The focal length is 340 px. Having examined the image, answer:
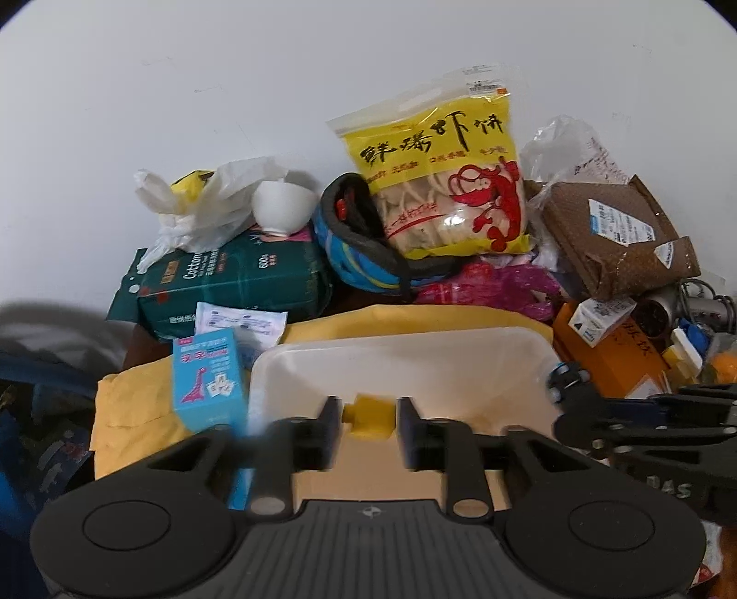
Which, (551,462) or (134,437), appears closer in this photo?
(551,462)

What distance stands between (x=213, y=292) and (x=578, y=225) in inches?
19.78

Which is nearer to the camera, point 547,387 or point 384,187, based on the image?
point 547,387

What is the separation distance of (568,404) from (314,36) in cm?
53.0

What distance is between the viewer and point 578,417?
0.531ft

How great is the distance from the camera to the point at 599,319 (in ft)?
1.15

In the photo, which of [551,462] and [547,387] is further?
[547,387]

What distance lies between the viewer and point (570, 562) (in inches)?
1.58

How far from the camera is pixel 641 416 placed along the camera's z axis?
0.14 metres

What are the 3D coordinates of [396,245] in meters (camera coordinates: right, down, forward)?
(0.043, -0.117, 0.487)

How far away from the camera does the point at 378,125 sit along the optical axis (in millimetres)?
462

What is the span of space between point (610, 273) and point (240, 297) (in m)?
0.48

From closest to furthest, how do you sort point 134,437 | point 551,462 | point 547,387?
1. point 551,462
2. point 547,387
3. point 134,437

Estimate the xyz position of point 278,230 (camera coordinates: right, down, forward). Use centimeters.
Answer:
(-12.8, -13.9, 47.1)

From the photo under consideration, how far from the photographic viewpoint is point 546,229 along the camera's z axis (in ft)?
1.39

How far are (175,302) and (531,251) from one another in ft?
1.71

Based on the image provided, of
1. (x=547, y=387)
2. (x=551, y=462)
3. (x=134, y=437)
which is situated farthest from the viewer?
(x=134, y=437)

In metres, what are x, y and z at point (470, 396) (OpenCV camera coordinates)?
(0.117, 0.078, 0.370)

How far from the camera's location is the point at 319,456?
99mm

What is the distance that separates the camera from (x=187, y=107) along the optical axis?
0.39m

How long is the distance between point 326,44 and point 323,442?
516 mm

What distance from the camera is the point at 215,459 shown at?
0.07 metres

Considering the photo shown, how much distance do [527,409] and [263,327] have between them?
32.9 centimetres
